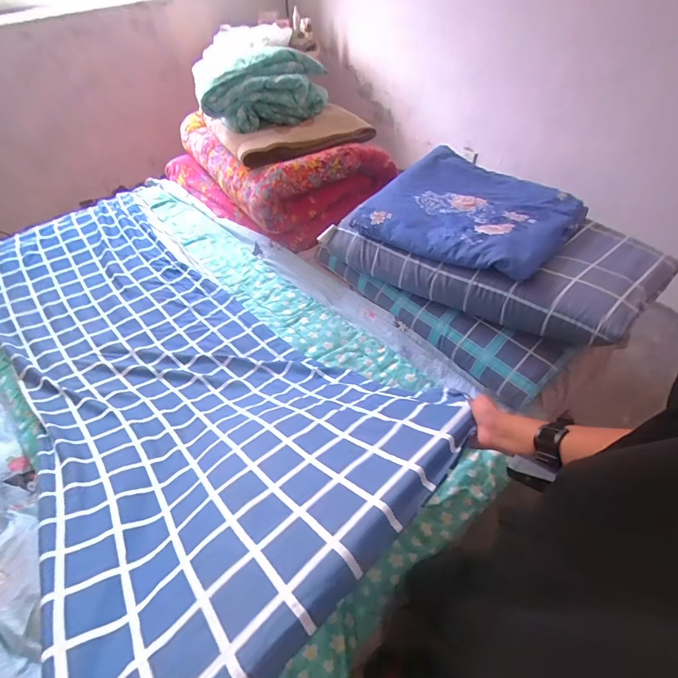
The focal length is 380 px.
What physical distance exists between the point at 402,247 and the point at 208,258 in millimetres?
735

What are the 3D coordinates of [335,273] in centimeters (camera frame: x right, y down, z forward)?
(-1.3, -23.6, 137.0)

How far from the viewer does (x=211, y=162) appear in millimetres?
1562

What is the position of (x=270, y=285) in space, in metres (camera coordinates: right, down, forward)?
(-0.236, -0.187, 1.327)

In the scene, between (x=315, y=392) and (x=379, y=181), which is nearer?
(x=315, y=392)

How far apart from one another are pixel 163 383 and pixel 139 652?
0.701m

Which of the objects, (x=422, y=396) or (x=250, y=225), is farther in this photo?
(x=250, y=225)

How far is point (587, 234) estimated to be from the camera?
1.091 meters

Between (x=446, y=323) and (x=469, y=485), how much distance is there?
446mm

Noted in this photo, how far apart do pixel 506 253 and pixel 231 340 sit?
0.791 meters

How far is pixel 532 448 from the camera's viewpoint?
51.8 cm

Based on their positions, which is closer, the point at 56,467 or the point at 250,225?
the point at 56,467

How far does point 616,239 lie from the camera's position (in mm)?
1074

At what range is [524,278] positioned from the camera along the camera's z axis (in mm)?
944

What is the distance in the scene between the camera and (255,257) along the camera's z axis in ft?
4.698

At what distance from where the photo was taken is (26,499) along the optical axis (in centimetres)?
89.5

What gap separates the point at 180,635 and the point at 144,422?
0.563 metres

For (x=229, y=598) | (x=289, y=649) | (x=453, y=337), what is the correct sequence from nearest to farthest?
(x=289, y=649) < (x=229, y=598) < (x=453, y=337)

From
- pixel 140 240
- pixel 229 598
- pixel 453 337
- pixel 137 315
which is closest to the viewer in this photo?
pixel 229 598

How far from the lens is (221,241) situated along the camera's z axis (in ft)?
4.884

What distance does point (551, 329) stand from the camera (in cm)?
93.9

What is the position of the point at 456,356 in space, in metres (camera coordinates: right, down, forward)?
(0.339, 0.052, 1.109)

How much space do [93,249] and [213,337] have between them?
0.688 meters
